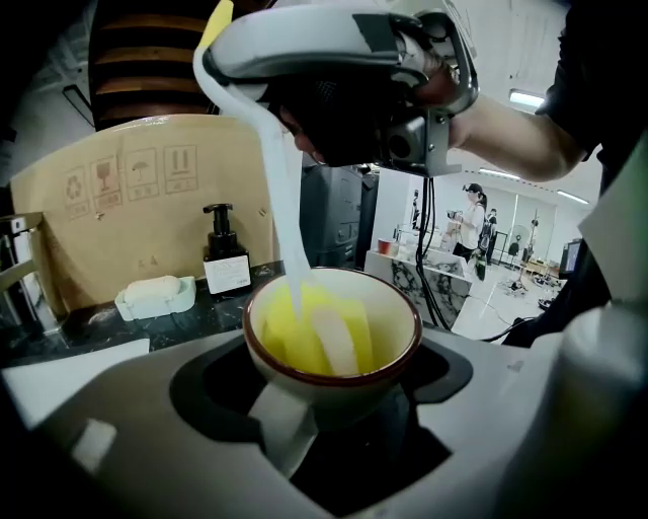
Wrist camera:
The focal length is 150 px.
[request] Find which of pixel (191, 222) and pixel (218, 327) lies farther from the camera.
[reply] pixel (191, 222)
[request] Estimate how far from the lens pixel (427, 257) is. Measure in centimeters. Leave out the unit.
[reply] 84.7
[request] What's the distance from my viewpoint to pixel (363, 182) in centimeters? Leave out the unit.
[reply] 125.7
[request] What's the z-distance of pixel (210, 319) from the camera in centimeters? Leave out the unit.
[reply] 15.9
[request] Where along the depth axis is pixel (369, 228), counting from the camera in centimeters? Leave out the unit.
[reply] 125.4
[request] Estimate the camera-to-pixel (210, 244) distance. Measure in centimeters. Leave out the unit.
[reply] 19.9
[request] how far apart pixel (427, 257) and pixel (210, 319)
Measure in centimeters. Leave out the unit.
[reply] 104.3
